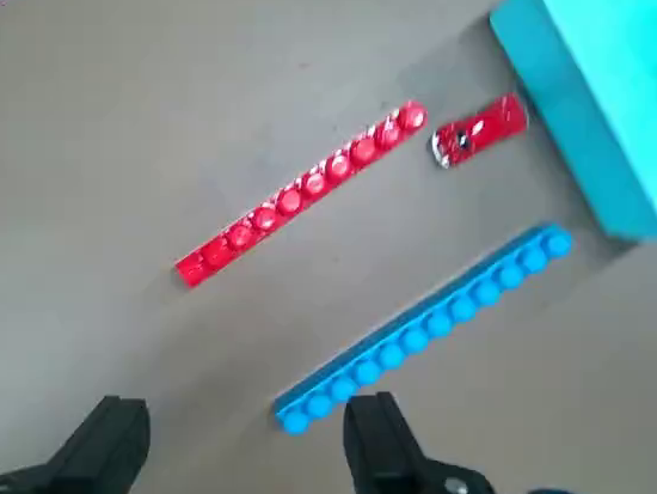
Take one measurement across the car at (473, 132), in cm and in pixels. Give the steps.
Physical size ≈ 10.2 cm
Edge pixels: (434, 153), (523, 108)
Size in pixels = sqrt((523 - 434)^2 + (153 - 108)^2) = 100 px
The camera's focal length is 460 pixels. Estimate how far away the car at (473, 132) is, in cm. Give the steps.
Distance = focal length * physical size / size in pixels = 460 * 10.2 / 100 = 46.9 cm
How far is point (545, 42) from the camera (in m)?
0.438
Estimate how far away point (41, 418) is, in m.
0.527
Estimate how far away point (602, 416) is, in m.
0.561
